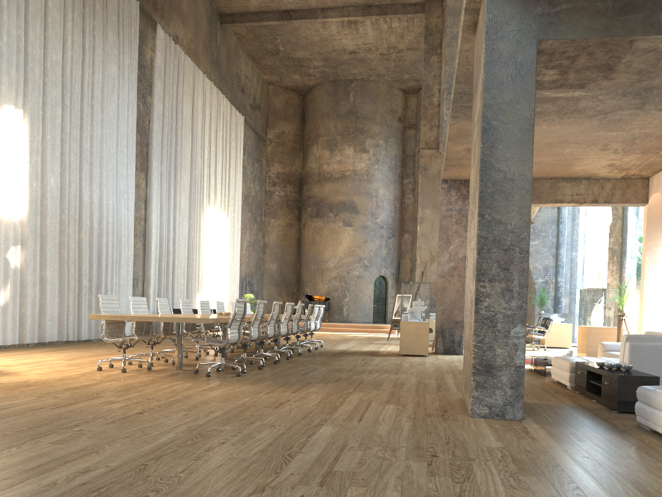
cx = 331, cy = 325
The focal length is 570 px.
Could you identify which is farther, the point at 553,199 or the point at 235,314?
the point at 553,199

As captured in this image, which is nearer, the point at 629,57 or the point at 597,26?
the point at 597,26

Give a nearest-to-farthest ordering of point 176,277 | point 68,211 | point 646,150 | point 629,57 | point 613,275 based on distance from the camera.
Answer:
point 629,57 → point 646,150 → point 68,211 → point 613,275 → point 176,277

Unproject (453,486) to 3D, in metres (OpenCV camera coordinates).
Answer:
(0.64, 0.85, 2.99)

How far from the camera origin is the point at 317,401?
5.62 m

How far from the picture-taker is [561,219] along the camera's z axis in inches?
1073

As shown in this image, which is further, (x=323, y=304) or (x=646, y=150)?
(x=323, y=304)

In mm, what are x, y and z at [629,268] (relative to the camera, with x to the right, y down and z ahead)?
(12489, -2385, 23730)

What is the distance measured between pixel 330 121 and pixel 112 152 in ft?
48.7

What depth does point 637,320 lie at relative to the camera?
25.8 m

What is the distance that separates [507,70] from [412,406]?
313 cm

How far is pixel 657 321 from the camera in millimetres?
11919

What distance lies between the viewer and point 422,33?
21735mm

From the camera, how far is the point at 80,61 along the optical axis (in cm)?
1228

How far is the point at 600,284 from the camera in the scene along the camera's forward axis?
30772mm

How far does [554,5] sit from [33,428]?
17.5 ft

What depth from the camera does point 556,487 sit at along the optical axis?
3.02 meters

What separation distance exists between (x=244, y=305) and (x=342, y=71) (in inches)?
822

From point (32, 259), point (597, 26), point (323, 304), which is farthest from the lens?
point (323, 304)

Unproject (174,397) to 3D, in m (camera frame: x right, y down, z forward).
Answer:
(-1.55, 0.71, 5.63)

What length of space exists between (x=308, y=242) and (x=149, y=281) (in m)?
12.6

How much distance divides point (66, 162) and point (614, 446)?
1170 cm

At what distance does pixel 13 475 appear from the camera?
2938 millimetres
